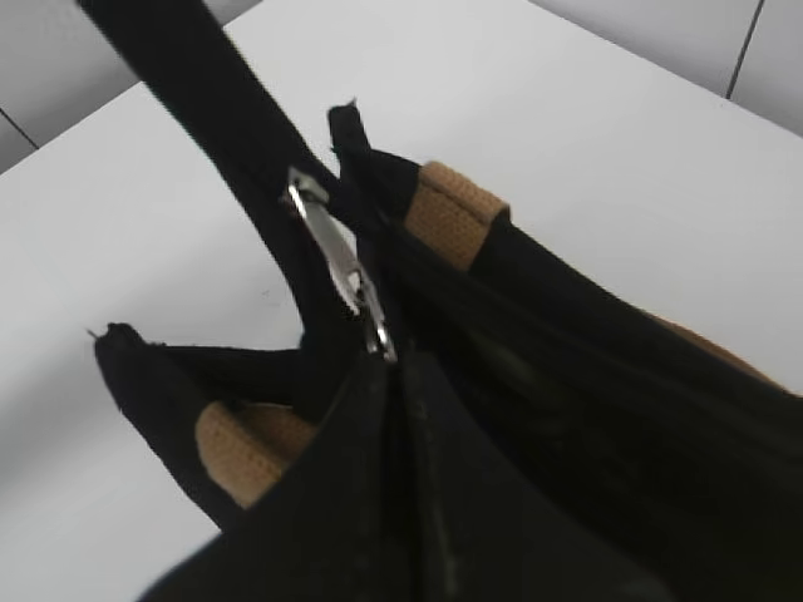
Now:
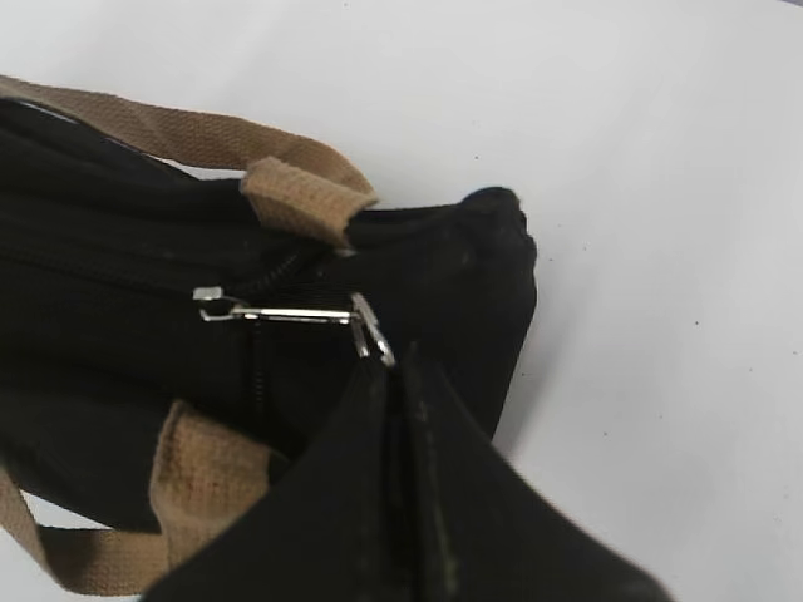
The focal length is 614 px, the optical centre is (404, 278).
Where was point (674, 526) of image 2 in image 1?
out of view
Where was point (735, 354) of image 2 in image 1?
out of view
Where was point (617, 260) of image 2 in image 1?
out of view
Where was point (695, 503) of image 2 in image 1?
out of view
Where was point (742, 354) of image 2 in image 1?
out of view
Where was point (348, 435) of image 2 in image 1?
on the gripper
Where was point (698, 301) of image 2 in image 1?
out of view
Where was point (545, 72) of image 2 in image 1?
out of view
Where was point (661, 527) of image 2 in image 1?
out of view
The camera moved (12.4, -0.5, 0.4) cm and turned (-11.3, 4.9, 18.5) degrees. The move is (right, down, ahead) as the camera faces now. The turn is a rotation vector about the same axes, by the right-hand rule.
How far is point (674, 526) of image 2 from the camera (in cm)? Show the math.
In image 1: out of view, so can't triangulate
Depth: about 25.7 cm
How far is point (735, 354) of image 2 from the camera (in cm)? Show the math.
In image 1: out of view, so can't triangulate
Depth: about 27.0 cm
